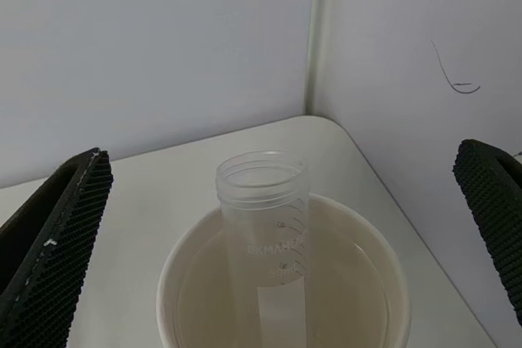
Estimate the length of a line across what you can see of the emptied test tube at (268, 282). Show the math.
Actual span ≈ 2.8 cm
Opposite edges: (232, 286), (309, 278)
Apparent span = √((309 − 232)² + (286 − 278)²) = 77 px
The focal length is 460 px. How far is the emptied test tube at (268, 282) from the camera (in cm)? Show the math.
Depth = focal length × actual span / apparent span = 460 × 2.8 / 77 = 16.7 cm
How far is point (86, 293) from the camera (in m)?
0.24
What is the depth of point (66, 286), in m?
0.10
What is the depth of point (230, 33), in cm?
27.6
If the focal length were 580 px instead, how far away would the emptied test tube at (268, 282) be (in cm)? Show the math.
Depth = focal length × actual span / apparent span = 580 × 2.8 / 77 = 21.1 cm
